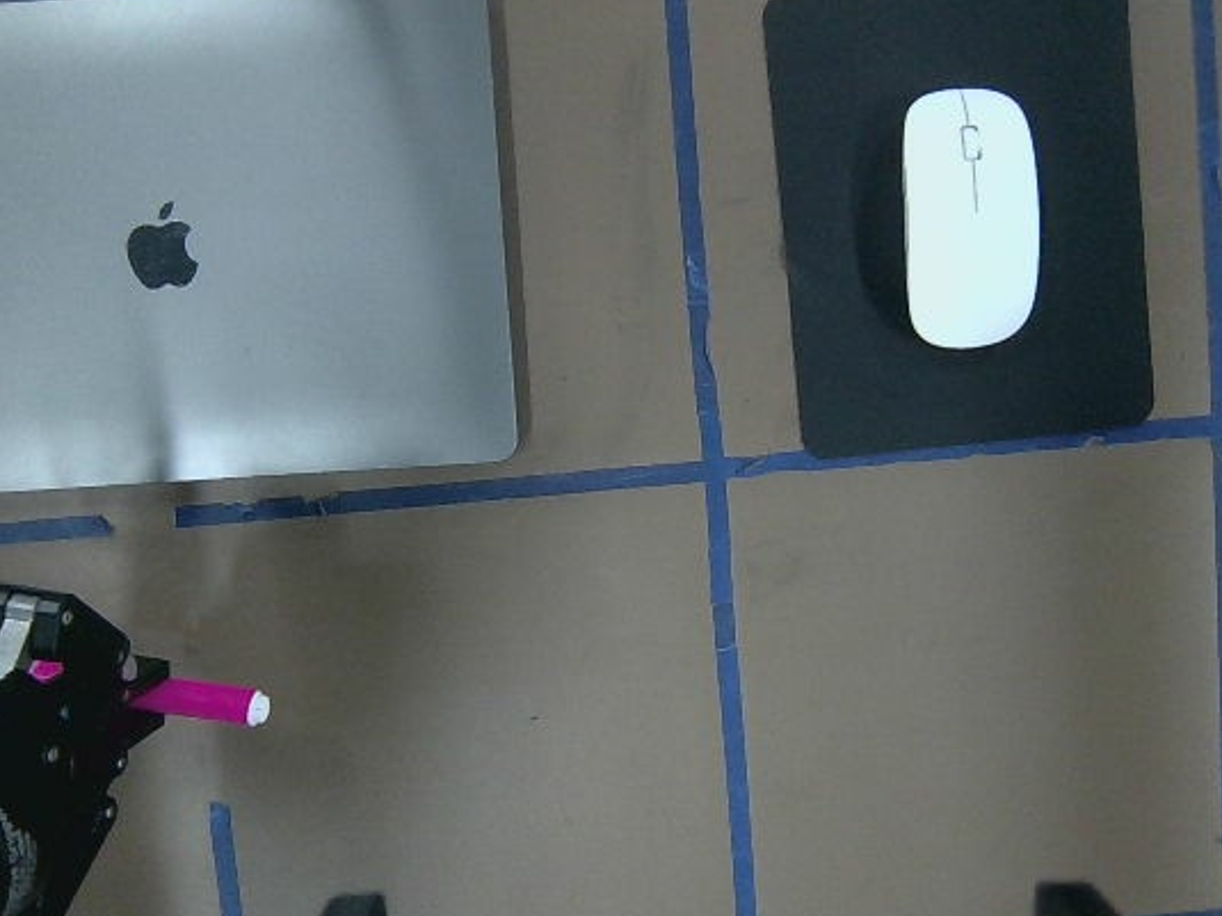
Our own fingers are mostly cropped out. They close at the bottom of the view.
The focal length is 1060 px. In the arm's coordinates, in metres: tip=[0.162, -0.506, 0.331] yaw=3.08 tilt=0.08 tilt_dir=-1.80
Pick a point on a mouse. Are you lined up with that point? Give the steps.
Mouse: at (969, 158)
Going straight down, the gripper lands at: (644, 632)
Gap right in the image ≈ 0.145 m
Gap up in the image ≈ 0.206 m
Image right, in the arm's axes = (cos(yaw), sin(yaw)) = (cos(3.08), sin(3.08)) = (-0.998, 0.062)
Image up, in the arm's axes = (-sin(yaw), cos(yaw)) = (-0.062, -0.998)
Move = gap right × image right + gap up × image up = 0.145 × (-0.998, 0.062) + 0.206 × (-0.062, -0.998) = (-0.157, -0.197) m
New position = tip + move = (0.162, -0.506) + (-0.157, -0.197) = (0.005, -0.703) m
Distance to move = √((-0.157)² + (-0.197)²) = 0.252 m
Lined up (within 0.02 m)? 0.252 ≥ 0.02, so no
